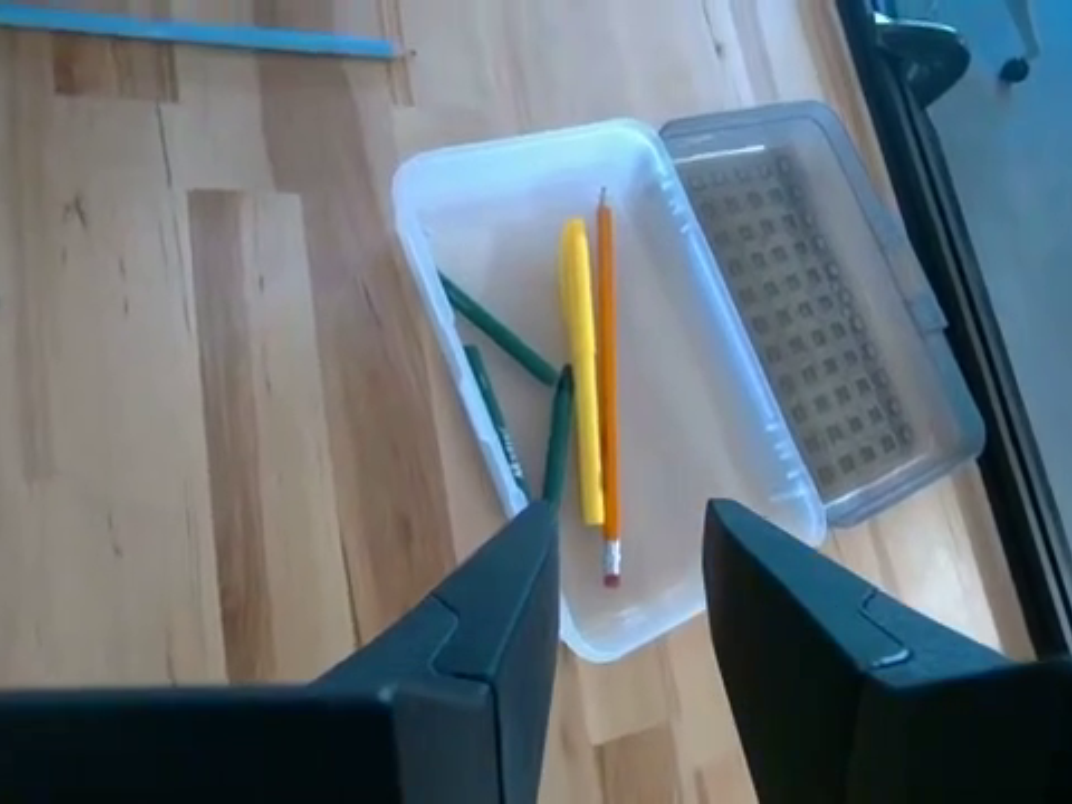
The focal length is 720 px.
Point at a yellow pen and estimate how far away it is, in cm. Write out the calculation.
Location: (577, 298)
Edges: (571, 219), (593, 522)
Size in pixels = √((593 − 571)² + (522 − 219)²) = 304 px
Physical size ≈ 14.0 cm
Depth = focal length × physical size ÷ size in pixels = 720 × 14.0 ÷ 304 = 33.2 cm
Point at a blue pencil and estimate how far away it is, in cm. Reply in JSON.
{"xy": [219, 36], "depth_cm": 31.1}
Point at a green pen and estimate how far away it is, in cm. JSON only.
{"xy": [557, 456], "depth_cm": 31.6}
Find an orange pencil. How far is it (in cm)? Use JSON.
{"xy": [606, 213], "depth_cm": 35.4}
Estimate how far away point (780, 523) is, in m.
0.348
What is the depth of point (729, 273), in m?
0.385
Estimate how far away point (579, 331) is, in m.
0.328
